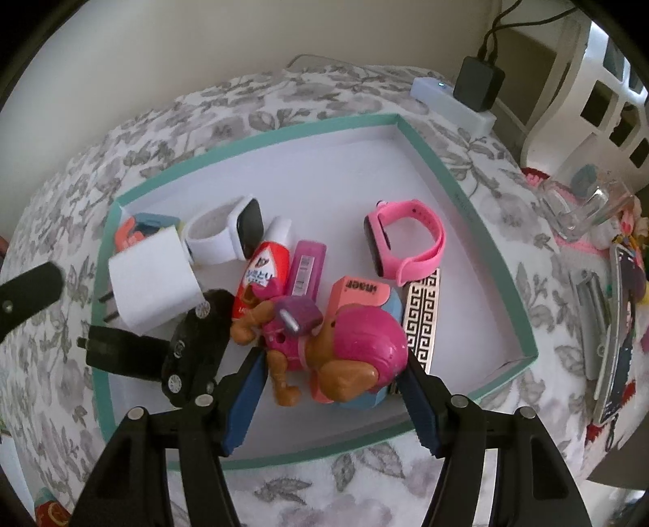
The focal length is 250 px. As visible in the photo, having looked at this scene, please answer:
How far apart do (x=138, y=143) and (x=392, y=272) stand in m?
0.41

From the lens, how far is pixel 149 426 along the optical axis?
0.180 feet

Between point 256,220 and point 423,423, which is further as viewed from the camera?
point 256,220

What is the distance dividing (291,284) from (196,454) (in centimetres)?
11.0

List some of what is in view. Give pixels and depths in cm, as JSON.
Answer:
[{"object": "black toy car", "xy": [195, 349], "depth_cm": 11.8}, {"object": "teal-rimmed tray", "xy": [523, 361], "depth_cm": 11.5}]

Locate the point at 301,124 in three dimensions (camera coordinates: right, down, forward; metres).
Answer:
(-0.023, -0.139, 0.183)

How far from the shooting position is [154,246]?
9.9cm

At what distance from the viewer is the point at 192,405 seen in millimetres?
66

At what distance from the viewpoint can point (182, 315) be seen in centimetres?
15.0

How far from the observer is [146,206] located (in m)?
0.19

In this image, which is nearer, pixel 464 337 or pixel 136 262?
pixel 136 262

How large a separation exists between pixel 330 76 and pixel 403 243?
316 millimetres

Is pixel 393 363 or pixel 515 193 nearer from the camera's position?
pixel 393 363

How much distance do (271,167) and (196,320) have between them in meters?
0.15

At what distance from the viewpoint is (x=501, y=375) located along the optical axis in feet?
0.39

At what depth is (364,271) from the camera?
6.35 inches

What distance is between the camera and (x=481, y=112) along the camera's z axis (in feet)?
0.66

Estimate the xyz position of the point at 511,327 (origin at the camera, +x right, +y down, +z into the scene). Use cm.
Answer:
(12.0, 2.8, 13.1)
